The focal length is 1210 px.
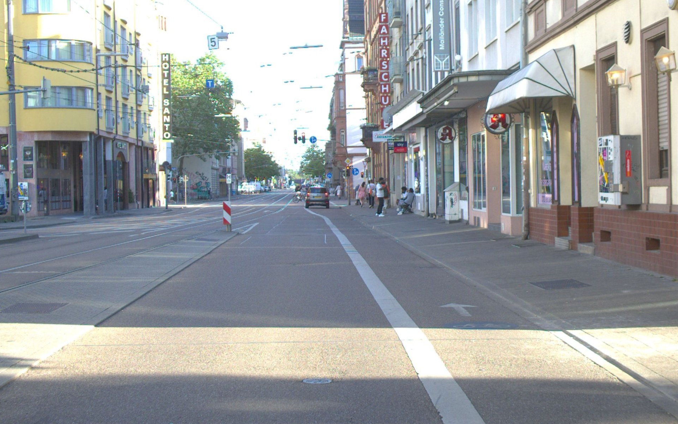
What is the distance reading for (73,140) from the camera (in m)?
71.8

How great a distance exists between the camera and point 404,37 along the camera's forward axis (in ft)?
222

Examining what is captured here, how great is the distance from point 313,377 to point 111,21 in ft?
231

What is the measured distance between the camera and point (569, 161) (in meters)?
23.5

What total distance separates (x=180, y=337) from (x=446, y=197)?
38167 millimetres

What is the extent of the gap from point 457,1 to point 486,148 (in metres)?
7.03

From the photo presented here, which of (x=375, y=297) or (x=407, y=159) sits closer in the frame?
(x=375, y=297)

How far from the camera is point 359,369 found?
9.78 metres

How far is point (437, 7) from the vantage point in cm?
4843

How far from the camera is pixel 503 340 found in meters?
11.4

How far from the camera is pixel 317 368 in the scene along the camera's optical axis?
988 centimetres

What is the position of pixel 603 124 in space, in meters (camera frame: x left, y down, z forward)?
(-4.70, -1.54, 21.57)

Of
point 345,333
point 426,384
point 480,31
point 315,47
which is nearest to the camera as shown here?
point 426,384

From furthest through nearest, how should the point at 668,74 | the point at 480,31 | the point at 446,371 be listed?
the point at 480,31
the point at 668,74
the point at 446,371

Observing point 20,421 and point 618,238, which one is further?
point 618,238

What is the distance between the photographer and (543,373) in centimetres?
969

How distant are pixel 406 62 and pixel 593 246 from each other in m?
40.3

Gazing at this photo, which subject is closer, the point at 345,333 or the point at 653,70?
the point at 345,333

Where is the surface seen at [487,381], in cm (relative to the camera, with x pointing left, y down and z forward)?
(-113, 128, 925)

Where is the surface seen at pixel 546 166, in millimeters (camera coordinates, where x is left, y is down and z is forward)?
(-4464, -971, 26086)

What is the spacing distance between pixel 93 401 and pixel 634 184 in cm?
1116

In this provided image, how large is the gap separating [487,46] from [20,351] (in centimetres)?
2624

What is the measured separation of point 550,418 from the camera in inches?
308
